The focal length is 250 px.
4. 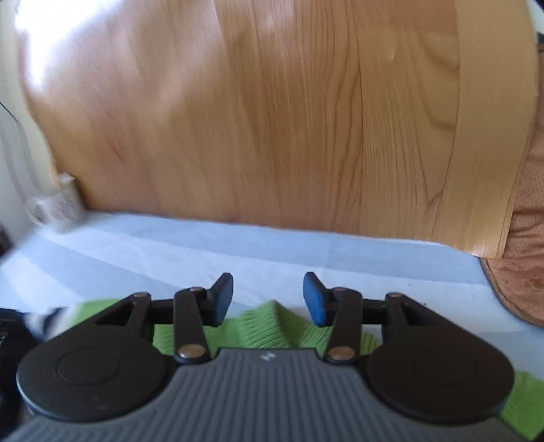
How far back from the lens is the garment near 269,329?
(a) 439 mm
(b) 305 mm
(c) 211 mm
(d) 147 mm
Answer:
d
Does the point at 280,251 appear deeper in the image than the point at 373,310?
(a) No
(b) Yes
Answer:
b
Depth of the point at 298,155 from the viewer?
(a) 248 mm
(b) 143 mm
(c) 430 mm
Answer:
a
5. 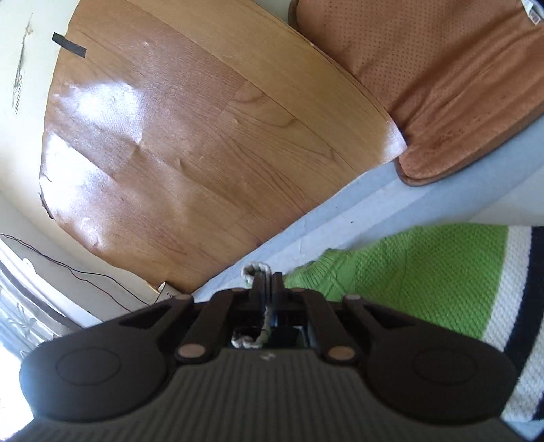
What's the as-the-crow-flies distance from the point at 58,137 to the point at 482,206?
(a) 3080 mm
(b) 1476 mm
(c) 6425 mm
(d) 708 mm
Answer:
d
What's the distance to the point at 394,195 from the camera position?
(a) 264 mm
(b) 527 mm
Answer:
a
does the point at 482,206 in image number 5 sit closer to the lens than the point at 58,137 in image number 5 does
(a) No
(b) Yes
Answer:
b
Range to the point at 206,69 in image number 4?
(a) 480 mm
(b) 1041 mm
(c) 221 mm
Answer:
c
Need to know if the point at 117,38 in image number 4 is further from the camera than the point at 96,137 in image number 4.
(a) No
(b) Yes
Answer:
a
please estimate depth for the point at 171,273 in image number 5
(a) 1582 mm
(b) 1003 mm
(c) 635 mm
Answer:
c
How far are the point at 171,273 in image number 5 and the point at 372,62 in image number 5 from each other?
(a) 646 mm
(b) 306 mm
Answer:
a
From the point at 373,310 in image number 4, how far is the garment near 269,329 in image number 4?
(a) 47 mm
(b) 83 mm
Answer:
b
